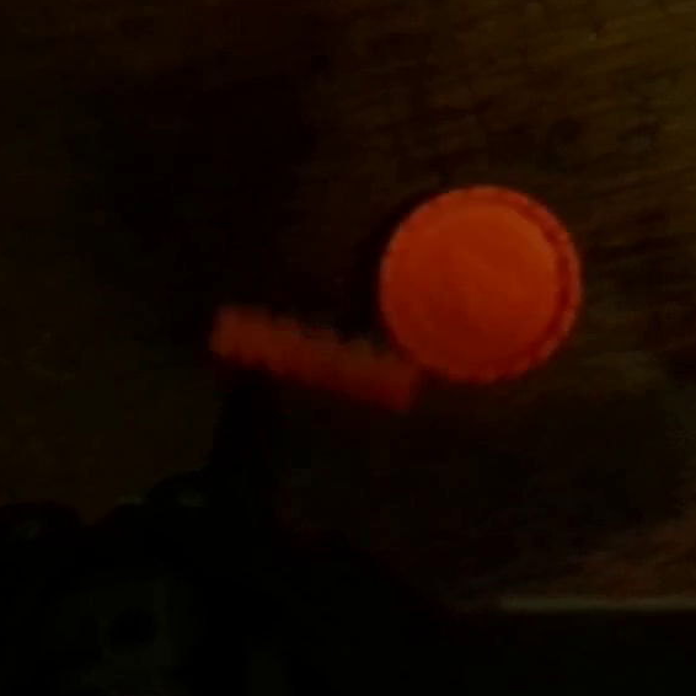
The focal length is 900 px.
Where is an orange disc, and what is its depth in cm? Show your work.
Pixel: (478, 279)
Edge pixels: (380, 284), (581, 284)
Size in the image = 581 - 380 = 201 px
Physical size ~ 3.3 cm
Depth = focal length * physical size / size in the image = 900 * 3.3 / 201 = 14.8 cm
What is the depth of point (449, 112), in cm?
13.6
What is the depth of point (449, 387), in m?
0.16
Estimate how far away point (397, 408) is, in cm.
16.1
